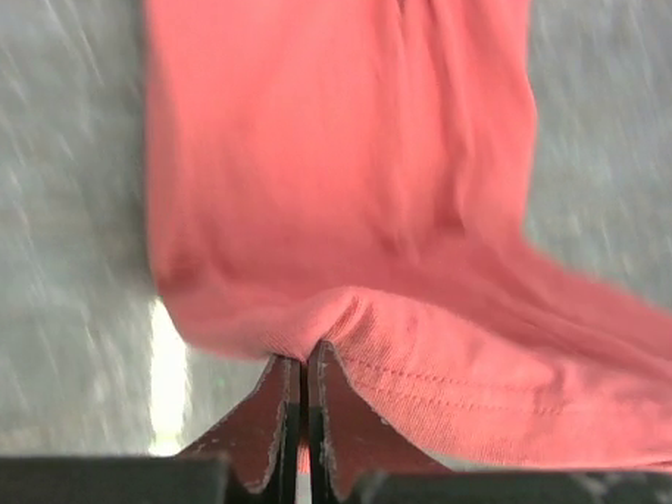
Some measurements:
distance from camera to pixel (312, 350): 13.6 centimeters
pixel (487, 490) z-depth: 3.2 centimeters
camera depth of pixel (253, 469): 7.0 centimeters
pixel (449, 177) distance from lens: 33.7 centimeters
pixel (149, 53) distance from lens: 25.6 centimeters
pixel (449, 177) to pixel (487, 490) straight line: 31.5 centimeters
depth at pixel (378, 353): 17.8 centimeters
